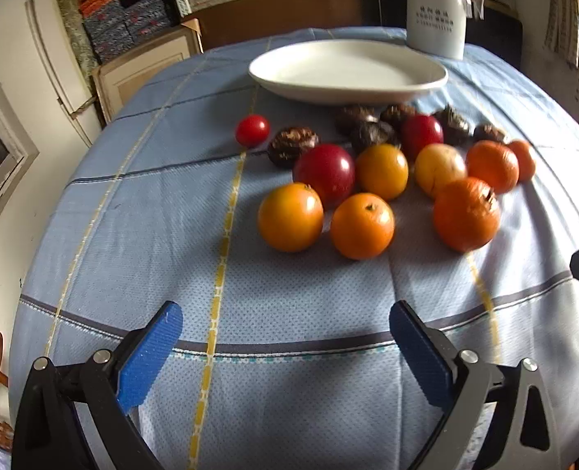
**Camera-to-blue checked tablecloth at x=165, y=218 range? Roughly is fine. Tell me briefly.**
The depth is 19 centimeters.

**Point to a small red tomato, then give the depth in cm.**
x=252, y=130, 21 centimeters

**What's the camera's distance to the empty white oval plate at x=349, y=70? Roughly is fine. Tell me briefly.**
It's 30 centimeters away.

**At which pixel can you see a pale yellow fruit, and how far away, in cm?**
x=440, y=168, 14 centimeters

